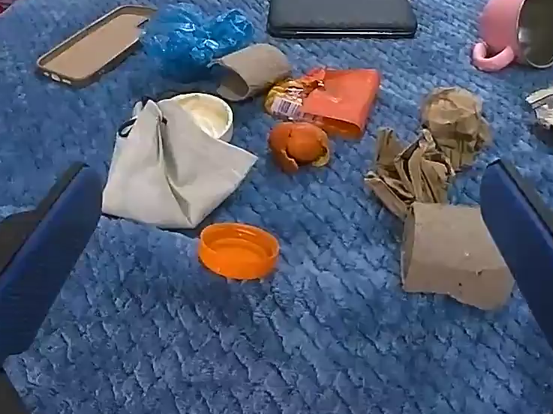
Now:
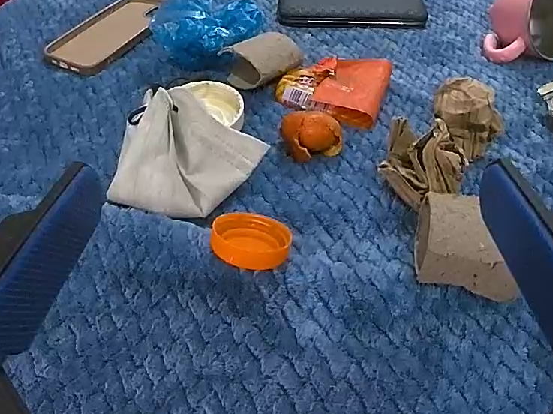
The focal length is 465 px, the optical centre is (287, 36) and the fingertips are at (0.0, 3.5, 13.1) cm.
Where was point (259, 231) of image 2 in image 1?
[246, 240]
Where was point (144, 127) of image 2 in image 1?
[134, 139]
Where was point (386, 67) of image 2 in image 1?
[374, 77]
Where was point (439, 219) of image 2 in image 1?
[424, 228]
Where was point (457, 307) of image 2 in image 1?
[443, 315]
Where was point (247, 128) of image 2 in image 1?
[236, 139]
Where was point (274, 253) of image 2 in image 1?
[261, 263]
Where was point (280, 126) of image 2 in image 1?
[268, 137]
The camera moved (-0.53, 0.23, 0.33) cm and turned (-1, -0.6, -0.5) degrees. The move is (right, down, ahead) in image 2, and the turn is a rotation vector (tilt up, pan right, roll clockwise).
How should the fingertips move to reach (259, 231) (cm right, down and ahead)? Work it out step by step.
Match in image 1: (246, 240)
Lens distortion: large, but it has little effect on this depth
With the camera's turn undone = (246, 240) rotated by (1, 0.6, 0.5) degrees = (249, 230)
Parallax in x = 249 - 259 = -10 px
Pixels from centre = 249 - 287 = -38 px
Depth = (focal length * move right - pixels from centre * move ahead) / parallax = (465 * (-0.53) - (-38) * 0.33) / (-10) = (-246.45 - (-12.54)) / (-10) = -233.91 / (-10) = 23.4 cm
Right of the camera ≈ -1.5 cm
Down from the camera ≈ 10.4 cm
Offset = (right, down, depth) - fingertips = (-1.5, 10.4, 23.4) - (0.0, 3.5, 13.1) = (-1.5, 6.9, 10.3) cm
Between the fingers? no
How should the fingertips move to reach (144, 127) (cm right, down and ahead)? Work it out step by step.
Match in image 1: (134, 139)
Lens distortion: small
With the camera's turn undone = (134, 139) rotated by (1, 0.6, 0.5) degrees = (139, 129)
Parallax in x = 139 - 144 = -5 px, too small to triangulate
Estimated depth ≈ 27.0 cm
Right of the camera ≈ -8.7 cm
Down from the camera ≈ 5.5 cm
Offset = (right, down, depth) - fingertips = (-8.7, 5.5, 27.0) - (0.0, 3.5, 13.1) = (-8.7, 2.0, 13.9) cm
Between the fingers? no
